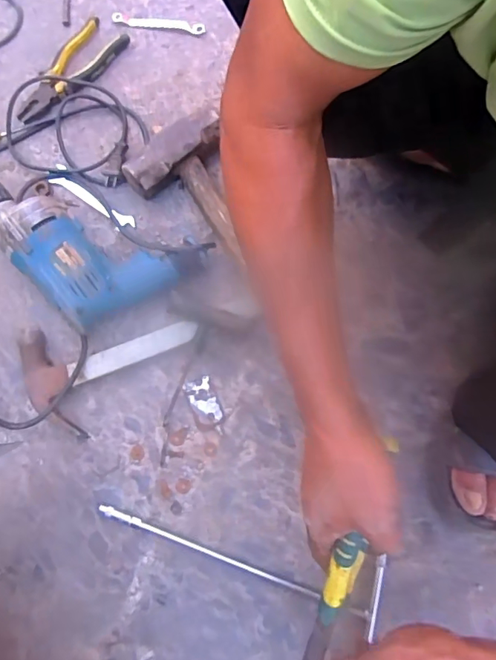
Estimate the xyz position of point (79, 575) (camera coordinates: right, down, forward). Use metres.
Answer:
(-0.179, 0.241, 0.543)

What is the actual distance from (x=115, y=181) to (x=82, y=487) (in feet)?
1.22

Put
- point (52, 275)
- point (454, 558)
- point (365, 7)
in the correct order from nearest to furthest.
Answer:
point (365, 7), point (52, 275), point (454, 558)

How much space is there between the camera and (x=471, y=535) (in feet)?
1.85

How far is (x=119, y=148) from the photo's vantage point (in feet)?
1.93

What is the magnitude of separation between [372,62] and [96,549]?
1.735 ft

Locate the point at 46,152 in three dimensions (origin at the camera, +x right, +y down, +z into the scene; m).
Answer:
(-0.279, -0.251, 0.606)

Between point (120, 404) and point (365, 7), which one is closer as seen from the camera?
point (365, 7)

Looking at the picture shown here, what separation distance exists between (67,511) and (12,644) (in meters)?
0.12

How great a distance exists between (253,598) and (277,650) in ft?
0.16

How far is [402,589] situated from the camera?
55.1 cm

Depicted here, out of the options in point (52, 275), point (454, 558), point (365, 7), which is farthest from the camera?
point (454, 558)

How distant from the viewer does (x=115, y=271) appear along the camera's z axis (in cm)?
53.8

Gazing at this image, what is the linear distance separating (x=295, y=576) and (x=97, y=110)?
2.004 ft

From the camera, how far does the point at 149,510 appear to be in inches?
21.88

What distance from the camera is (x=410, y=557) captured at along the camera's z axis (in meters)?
0.56

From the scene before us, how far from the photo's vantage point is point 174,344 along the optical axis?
0.56 m

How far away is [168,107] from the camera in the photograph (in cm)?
63.2

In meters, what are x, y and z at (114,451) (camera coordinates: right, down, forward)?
(-0.153, 0.124, 0.563)

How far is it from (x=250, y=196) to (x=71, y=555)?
0.43 metres

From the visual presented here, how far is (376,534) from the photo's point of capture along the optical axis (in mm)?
373

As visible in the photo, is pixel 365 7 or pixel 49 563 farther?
pixel 49 563

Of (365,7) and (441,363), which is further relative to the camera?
(441,363)
